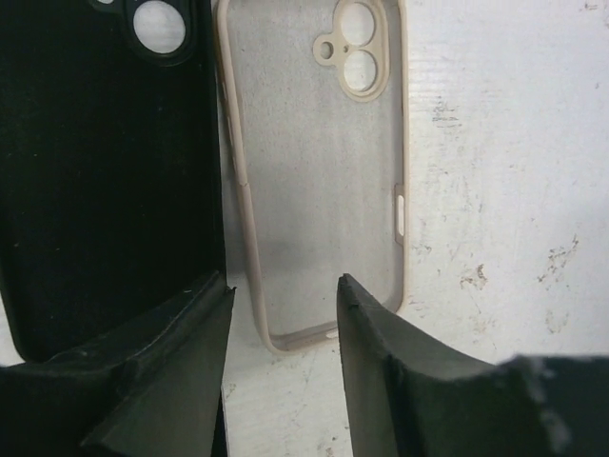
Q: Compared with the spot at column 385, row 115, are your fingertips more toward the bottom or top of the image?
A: Bottom
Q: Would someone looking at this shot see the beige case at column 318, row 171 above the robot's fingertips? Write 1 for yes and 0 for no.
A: 1
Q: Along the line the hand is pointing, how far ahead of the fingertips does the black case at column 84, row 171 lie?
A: Roughly 22 mm
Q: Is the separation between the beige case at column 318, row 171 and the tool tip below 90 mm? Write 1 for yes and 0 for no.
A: 1
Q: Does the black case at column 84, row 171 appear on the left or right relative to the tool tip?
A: Left
